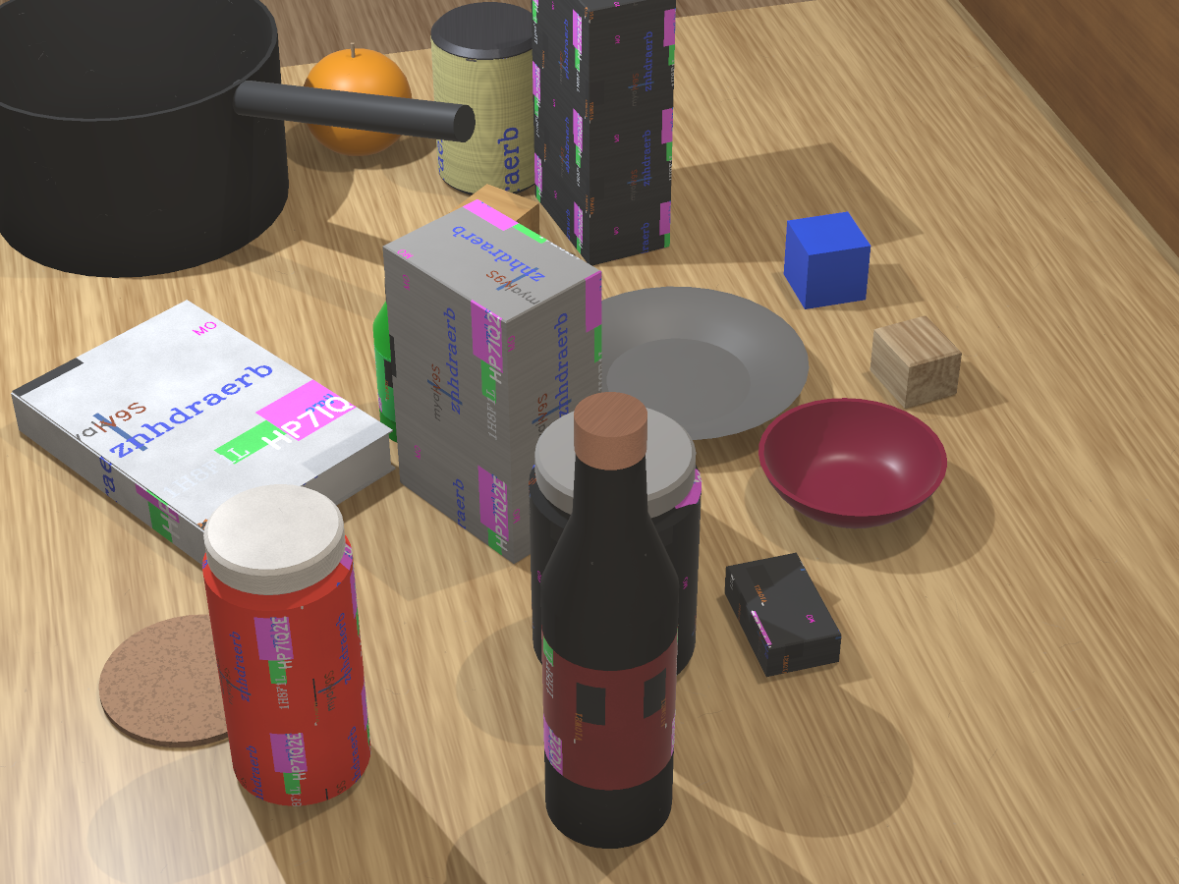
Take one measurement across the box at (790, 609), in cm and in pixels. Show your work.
Real size ≈ 4.3 cm
Endpoints: (744, 633), (820, 595)
Size in the image = sqrt((820 - 744)^2 + (633 - 595)^2) = 85 px
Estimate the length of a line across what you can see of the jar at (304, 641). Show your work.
Real size ≈ 6.4 cm
Endpoints: (216, 655), (359, 634)
Size in the image = sqrt((359 - 216)^2 + (655 - 634)^2) = 145 px
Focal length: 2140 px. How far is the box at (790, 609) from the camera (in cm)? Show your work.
Depth = focal length * real size / size in the image = 2140 * 4.3 / 85 = 108.3 cm
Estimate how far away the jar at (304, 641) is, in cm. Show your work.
Depth = focal length * real size / size in the image = 2140 * 6.4 / 145 = 94.5 cm
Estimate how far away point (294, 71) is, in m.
1.56
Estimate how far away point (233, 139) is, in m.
1.33
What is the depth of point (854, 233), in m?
1.32
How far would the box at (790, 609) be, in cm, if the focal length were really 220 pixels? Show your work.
Depth = focal length * real size / size in the image = 220 * 4.3 / 85 = 11.1 cm
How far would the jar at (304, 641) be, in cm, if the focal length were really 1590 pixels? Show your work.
Depth = focal length * real size / size in the image = 1590 * 6.4 / 145 = 70.2 cm
